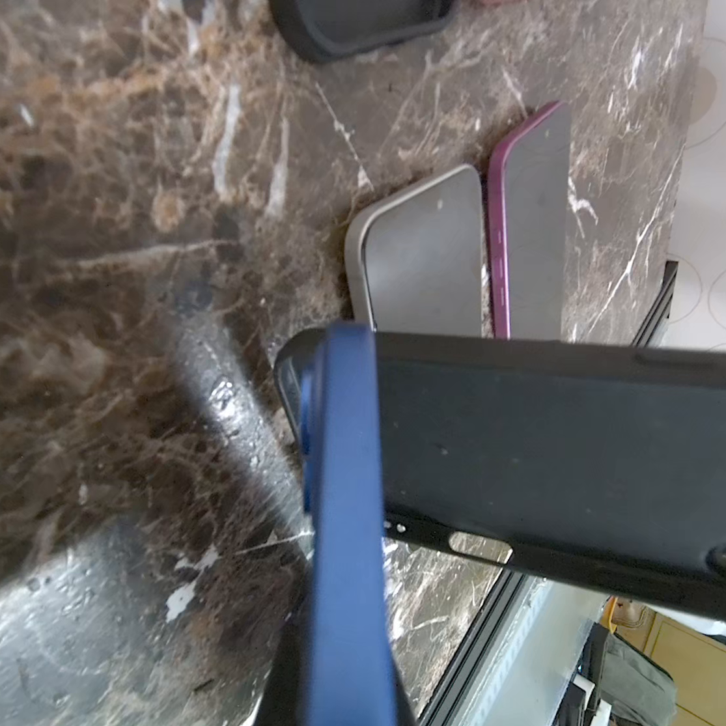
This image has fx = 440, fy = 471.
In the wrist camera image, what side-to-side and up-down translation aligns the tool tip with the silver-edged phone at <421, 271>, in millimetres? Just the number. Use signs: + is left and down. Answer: [-34, -54]
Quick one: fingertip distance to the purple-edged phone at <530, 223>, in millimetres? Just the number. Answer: 195
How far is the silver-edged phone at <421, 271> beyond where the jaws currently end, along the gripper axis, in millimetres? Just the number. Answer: 93
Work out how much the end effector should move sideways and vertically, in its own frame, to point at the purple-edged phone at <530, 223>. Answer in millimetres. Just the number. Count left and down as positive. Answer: [-98, -61]
